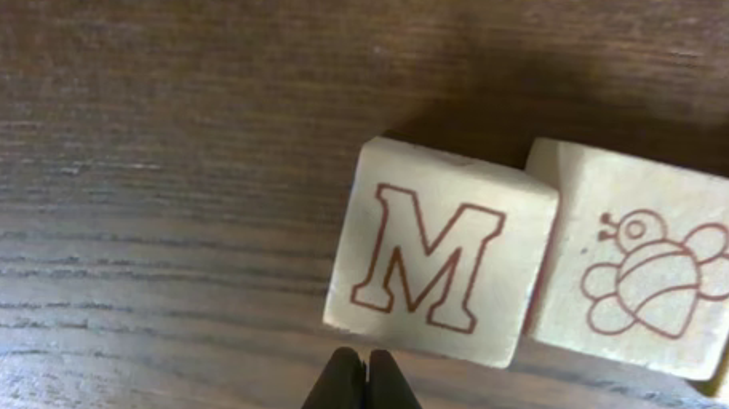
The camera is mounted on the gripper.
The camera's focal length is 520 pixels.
viewer distance to the surface at (87, 245): 11.8 cm
distance from camera to the surface at (229, 258): 11.5 cm
the surface at (381, 250) depth value: 8.0 cm
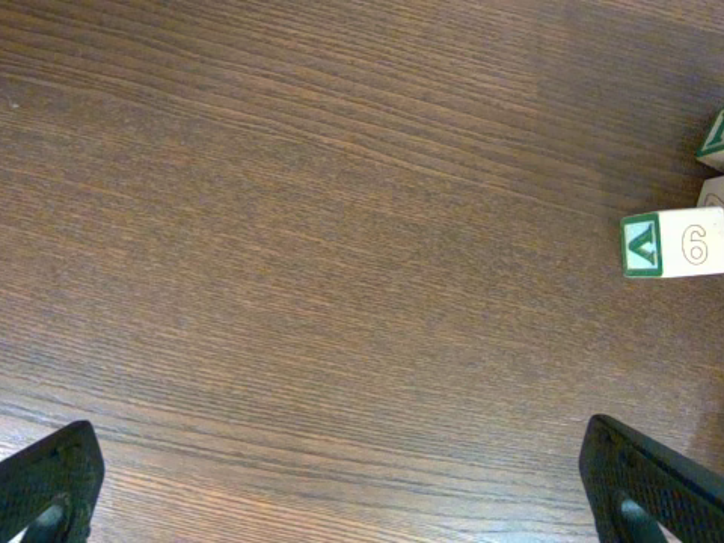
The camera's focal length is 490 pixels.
viewer distance to the surface at (374, 297): 24.4 cm
distance from camera to the surface at (383, 231): 24.5 cm
the surface at (661, 125) depth value: 25.4 cm
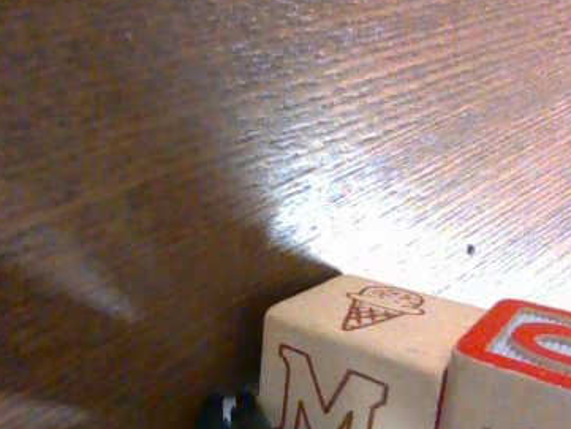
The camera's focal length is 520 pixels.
viewer distance to the surface at (231, 5): 8.2 cm
distance from camera to the surface at (358, 83): 10.4 cm
the surface at (456, 45) depth value: 12.2 cm
